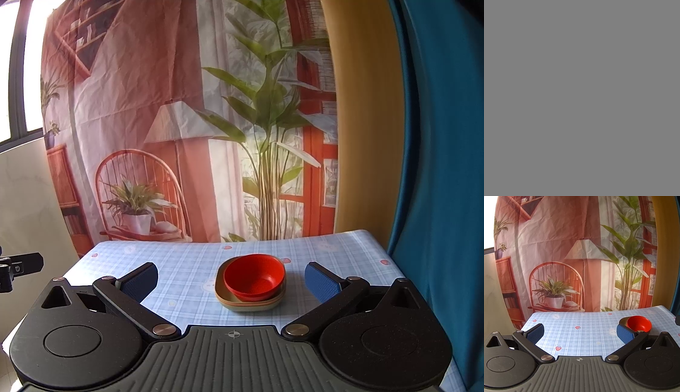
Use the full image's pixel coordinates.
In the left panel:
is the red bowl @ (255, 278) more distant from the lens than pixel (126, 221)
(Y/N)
N
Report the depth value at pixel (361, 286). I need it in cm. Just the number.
7.9
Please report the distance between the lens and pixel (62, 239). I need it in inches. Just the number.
40.2
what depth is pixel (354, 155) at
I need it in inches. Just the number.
24.1
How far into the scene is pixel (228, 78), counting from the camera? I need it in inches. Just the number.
23.0
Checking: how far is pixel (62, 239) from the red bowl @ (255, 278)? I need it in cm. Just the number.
116.4
